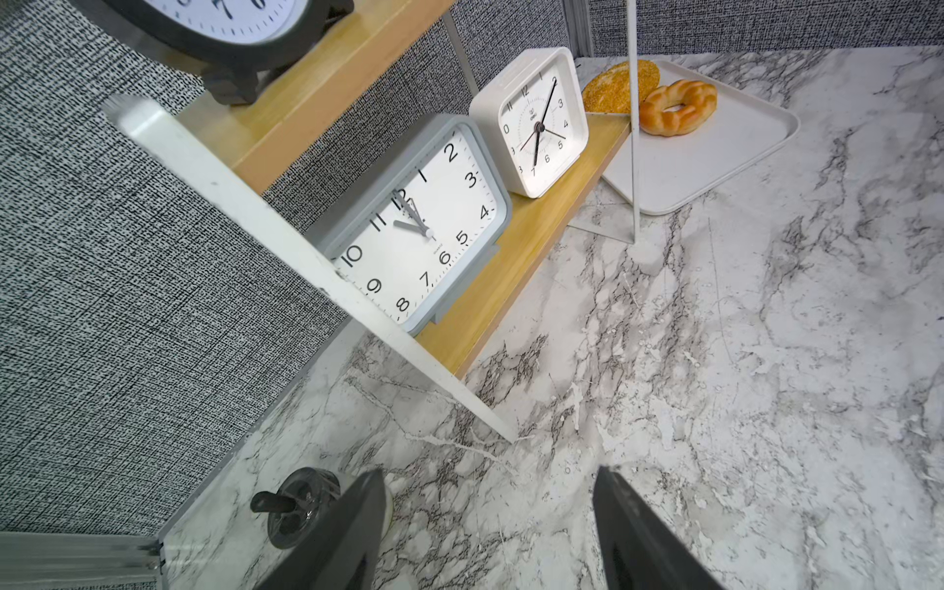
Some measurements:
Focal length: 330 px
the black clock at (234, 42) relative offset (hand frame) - left: 109 mm, up: 117 mm, forward: 114 mm
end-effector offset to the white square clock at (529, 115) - right: 37 mm, up: 92 mm, forward: 235 mm
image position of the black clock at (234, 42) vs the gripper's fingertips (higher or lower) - higher
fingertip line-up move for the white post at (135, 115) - left: 94 mm, up: 90 mm
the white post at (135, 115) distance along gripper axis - 38 mm
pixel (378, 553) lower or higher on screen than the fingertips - lower
